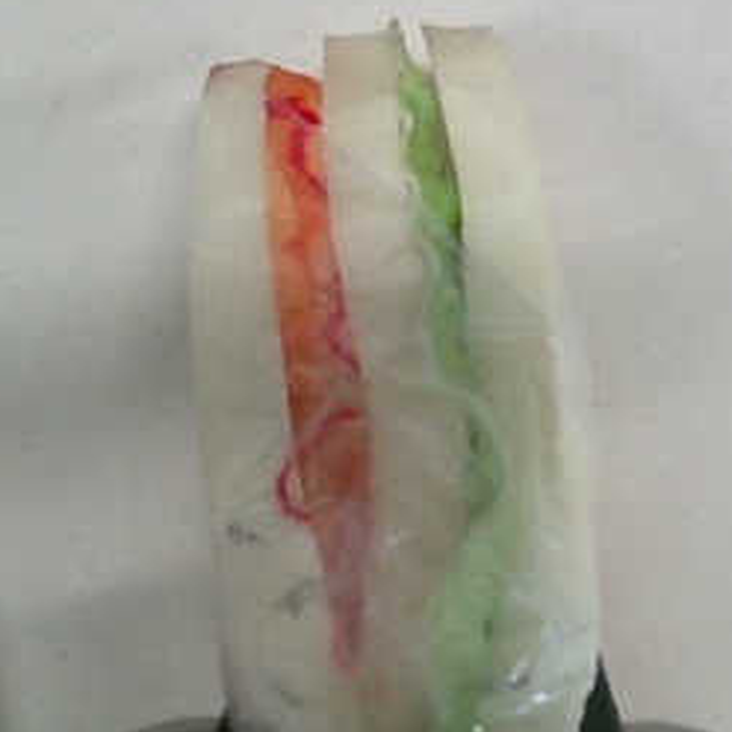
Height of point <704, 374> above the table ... 0.0 cm.
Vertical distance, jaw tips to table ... 6.2 cm.
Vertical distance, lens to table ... 21.7 cm.
